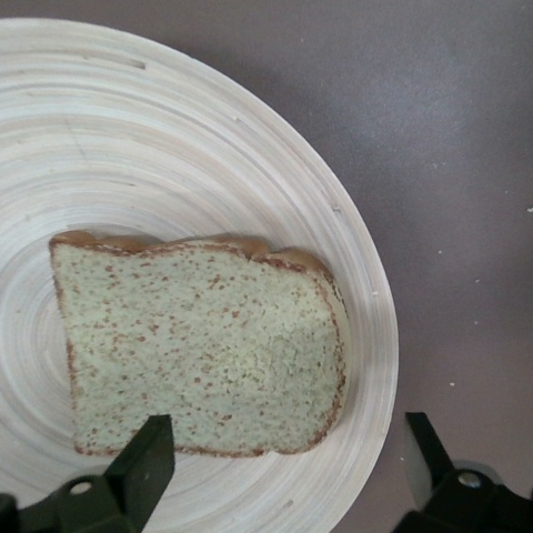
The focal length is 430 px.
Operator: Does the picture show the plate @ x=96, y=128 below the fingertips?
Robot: No.
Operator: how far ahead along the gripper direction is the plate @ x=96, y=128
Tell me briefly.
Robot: 4.4cm in the pointing direction.
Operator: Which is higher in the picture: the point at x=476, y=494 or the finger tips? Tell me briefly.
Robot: The finger tips are higher in the picture.
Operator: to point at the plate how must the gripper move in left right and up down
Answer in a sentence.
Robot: I'd say 8.9cm left and 11.9cm up.
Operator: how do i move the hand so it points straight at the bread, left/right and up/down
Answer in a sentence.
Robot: The offset is 3.7cm left and 2.2cm up.
